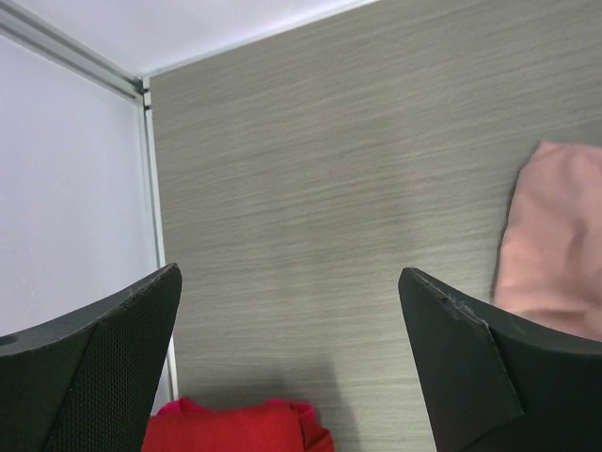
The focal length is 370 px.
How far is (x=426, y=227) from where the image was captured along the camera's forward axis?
435 mm

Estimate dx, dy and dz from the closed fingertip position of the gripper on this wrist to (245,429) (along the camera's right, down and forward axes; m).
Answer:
(-0.057, 0.199, 0.247)

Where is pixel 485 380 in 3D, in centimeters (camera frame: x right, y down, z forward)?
(4.2, 3.5, 8.4)

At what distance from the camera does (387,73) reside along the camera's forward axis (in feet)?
1.509

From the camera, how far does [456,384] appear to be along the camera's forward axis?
0.098 meters

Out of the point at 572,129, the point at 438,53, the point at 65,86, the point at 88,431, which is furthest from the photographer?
the point at 65,86

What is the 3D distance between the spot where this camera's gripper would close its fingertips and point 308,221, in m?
0.332

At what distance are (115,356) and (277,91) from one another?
18.36 inches

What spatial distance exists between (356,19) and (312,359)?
441mm

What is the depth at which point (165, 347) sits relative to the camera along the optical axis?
0.423ft

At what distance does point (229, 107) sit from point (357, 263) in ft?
0.934

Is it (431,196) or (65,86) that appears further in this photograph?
(65,86)

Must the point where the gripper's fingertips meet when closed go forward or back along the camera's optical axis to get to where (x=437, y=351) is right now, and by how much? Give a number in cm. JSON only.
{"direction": "back", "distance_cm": 3.9}

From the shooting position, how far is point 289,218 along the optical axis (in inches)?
19.22

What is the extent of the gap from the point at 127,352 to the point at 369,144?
0.409m

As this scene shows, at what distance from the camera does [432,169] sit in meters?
0.437

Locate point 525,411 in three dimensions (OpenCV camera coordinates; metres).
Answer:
(0.043, 0.035, 0.070)

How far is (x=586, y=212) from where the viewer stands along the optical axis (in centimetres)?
38.5

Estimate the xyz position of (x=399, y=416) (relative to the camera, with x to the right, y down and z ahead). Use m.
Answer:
(0.114, 0.221, 0.431)

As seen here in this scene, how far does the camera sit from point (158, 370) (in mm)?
123

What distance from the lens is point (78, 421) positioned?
7.7 cm

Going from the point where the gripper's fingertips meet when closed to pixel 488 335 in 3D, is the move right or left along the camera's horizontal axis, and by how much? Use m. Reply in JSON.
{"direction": "right", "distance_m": 0.045}

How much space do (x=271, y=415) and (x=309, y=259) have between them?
7.31 inches

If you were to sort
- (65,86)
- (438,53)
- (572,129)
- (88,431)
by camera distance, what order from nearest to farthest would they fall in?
(88,431)
(572,129)
(438,53)
(65,86)

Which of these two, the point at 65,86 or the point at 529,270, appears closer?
the point at 529,270

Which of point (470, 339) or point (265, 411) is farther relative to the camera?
point (265, 411)

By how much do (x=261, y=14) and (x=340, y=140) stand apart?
20.3cm
